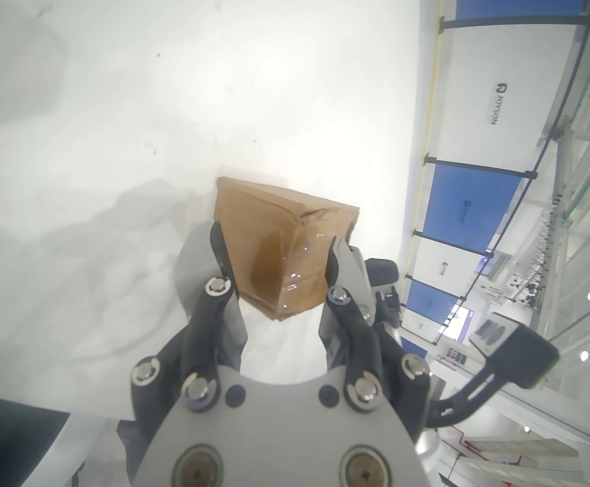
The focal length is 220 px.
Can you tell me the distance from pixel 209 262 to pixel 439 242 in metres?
4.13

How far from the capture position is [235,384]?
6.2cm

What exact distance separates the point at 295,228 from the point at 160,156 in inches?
3.73

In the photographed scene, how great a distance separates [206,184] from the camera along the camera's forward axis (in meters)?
0.16

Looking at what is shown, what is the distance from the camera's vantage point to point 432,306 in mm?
4478

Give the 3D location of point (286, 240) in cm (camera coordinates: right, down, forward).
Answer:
(0.0, -0.1, 12.1)

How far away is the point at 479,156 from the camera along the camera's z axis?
2403 millimetres

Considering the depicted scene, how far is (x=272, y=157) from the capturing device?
7.78 inches

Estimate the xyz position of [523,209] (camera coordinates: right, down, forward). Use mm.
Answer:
(3329, -473, 2872)

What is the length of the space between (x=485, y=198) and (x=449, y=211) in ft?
1.50

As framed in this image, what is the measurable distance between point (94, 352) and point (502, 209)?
3.73 metres

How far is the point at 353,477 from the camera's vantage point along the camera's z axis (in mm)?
45

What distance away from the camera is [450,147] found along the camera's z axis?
255.4 cm

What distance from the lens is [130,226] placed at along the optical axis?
0.436 ft

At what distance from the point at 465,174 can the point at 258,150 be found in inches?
132.55

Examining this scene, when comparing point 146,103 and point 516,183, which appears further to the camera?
point 516,183

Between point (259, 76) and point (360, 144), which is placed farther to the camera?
point (360, 144)

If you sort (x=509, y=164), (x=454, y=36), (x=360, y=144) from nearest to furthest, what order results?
(x=360, y=144) → (x=454, y=36) → (x=509, y=164)

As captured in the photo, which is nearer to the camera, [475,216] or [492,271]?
[475,216]

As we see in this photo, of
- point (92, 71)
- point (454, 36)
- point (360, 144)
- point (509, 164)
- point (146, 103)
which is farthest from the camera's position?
point (509, 164)

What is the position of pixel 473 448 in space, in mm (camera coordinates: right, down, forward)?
(4399, 4831, 4587)

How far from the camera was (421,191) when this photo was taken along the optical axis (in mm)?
3116

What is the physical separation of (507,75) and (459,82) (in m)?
0.42
